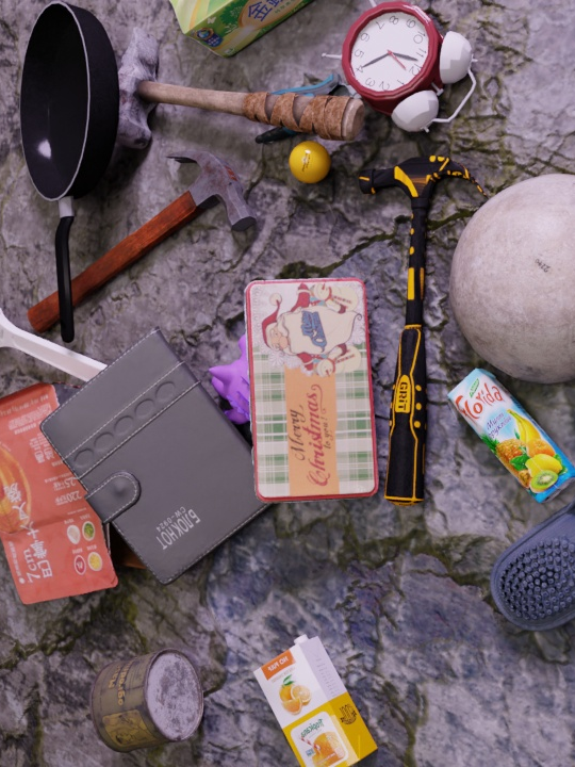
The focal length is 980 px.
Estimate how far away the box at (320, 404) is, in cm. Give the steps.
Edges: (304, 279), (317, 499)
Physical size: about 20.3 cm
Size in the image = sqrt((317 - 304)^2 + (499 - 279)^2) = 220 px
Distance = focal length * physical size / size in the image = 980 * 20.3 / 220 = 90.4 cm
